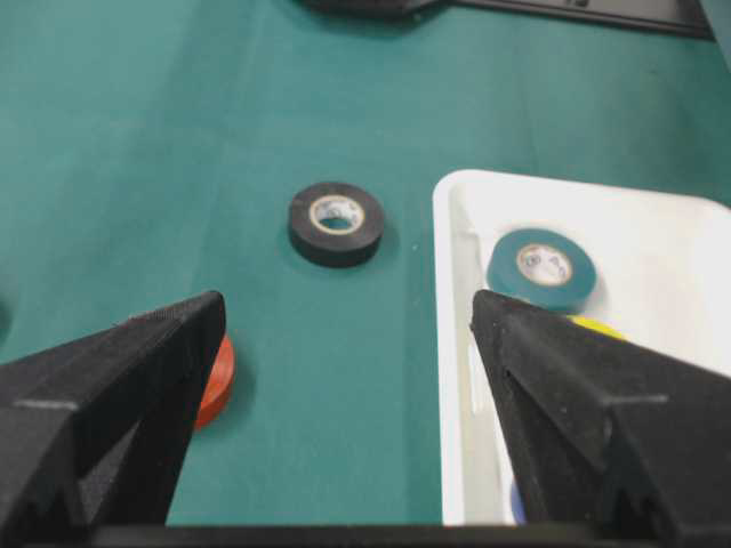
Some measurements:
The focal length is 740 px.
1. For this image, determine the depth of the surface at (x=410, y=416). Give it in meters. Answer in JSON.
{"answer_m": 0.425}
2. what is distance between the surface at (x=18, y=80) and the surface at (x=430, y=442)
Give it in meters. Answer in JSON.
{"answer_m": 0.417}
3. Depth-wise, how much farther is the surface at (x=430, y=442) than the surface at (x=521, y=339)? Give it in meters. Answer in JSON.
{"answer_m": 0.297}
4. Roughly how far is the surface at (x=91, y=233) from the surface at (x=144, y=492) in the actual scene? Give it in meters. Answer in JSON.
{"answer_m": 0.394}
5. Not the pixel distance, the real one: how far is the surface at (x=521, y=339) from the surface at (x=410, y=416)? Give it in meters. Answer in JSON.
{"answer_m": 0.313}
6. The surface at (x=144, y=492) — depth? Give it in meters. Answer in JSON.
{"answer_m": 0.119}
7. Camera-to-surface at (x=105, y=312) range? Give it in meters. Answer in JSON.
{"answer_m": 0.442}
